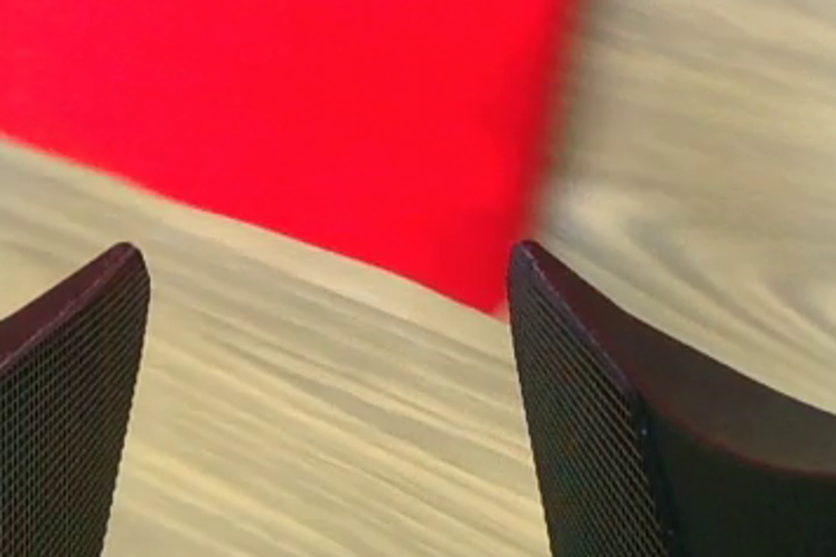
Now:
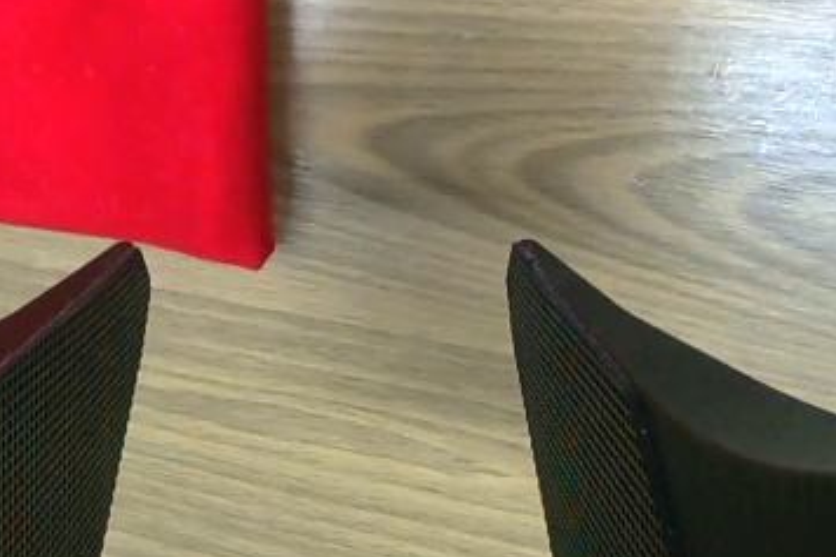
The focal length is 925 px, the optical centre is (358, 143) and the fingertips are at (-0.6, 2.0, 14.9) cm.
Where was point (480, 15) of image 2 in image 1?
[754, 131]
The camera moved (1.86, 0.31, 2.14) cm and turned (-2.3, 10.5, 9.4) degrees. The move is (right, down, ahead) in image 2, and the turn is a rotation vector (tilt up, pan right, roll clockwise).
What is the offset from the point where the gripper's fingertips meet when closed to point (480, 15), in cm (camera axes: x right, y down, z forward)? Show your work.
In image 1: (754, 131)
Lens distortion: small
Without the rotation = (754, 131) rotated by (2.3, -10.5, -9.4) degrees = (558, 48)
Shift in x = 558 - 480 = 78 px
Pixels from centre = 558 - 358 = 200 px
Depth = (focal length · move right - pixels from centre · move ahead) / shift = (925 · 1.86 - 200 · 2.14) / 78 = (1720.5 - 428) / 78 = 1292.5 / 78 = 16.6 cm
Right of the camera = (x - centre x) · depth / focal length = (480 - 358) · 16.6 / 925 = 2.2 cm
Down from the camera = (y - centre y) · depth / focal length = (15 - 143) · 16.6 / 925 = -2.3 cm
Offset = (right, down, depth) - fingertips = (2.2, -2.3, 16.6) - (-0.6, 2.0, 14.9) = (2.8, -4.3, 1.7) cm
Would the fingertips close on that exact spot? no
